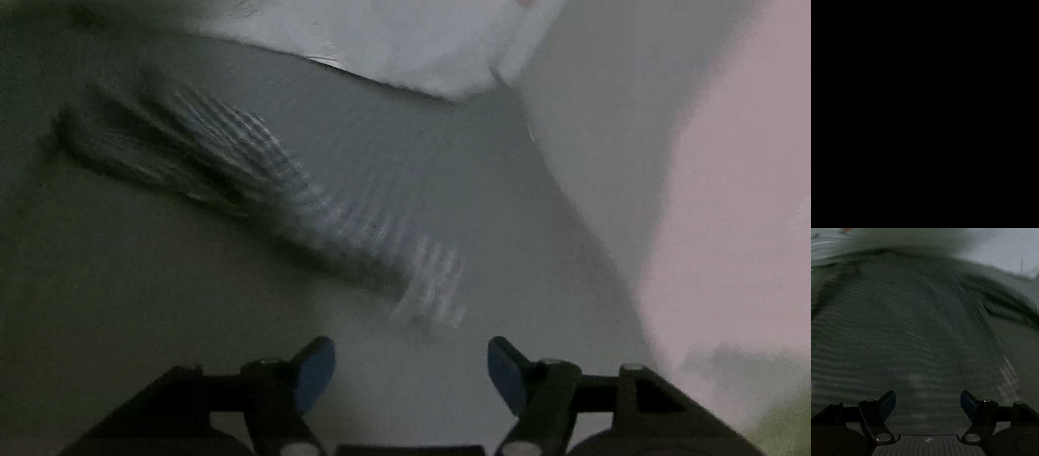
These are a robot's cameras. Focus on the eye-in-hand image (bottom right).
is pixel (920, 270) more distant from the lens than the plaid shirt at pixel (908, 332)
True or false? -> true
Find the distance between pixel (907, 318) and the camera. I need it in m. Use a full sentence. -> Pixel (907, 318) sits 0.281 meters from the camera.
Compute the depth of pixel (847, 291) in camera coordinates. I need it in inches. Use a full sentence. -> The camera sees pixel (847, 291) at a depth of 12.8 inches.
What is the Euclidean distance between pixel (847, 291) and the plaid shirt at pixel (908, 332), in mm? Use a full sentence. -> Pixel (847, 291) and the plaid shirt at pixel (908, 332) sit about 209 millimeters from each other.
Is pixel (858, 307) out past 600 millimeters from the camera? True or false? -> false
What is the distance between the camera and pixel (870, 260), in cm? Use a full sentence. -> In this image, the depth of pixel (870, 260) is roughly 44.2 centimeters.
